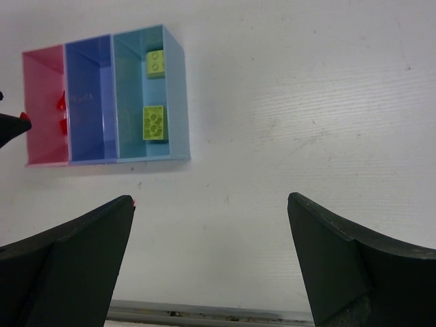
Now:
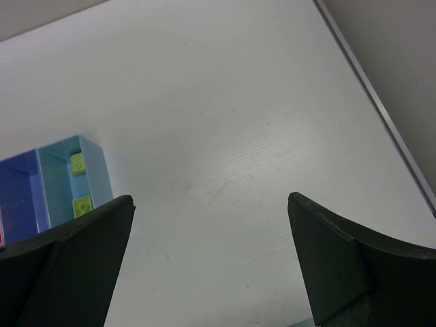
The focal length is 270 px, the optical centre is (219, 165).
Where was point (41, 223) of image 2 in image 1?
[108, 125]
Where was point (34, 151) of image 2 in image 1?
[108, 37]
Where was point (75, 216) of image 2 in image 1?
[143, 126]
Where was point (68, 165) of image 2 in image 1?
[143, 63]
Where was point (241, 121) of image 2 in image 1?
[369, 56]
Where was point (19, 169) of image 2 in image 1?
[91, 56]
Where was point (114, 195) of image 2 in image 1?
[185, 112]
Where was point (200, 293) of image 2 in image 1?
[255, 246]
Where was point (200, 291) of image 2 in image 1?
[256, 243]
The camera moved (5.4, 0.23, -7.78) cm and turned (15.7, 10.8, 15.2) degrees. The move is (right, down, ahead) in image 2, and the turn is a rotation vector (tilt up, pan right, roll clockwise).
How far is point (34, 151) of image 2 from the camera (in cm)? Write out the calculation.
Match in image 1: (108, 37)
Lens distortion: small
Without the rotation = (108, 37) rotated by (-15.7, -10.8, -15.2) degrees = (32, 150)
Disparity in x = 32 - 34 = -2 px, too small to triangulate
Depth ~ 42.4 cm
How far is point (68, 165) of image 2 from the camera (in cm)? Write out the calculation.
Match in image 1: (143, 63)
Lens distortion: small
Without the rotation = (143, 63) rotated by (-15.7, -10.8, -15.2) degrees = (75, 166)
Disparity in x = 75 - 68 = 7 px, too small to triangulate
Depth ~ 48.0 cm
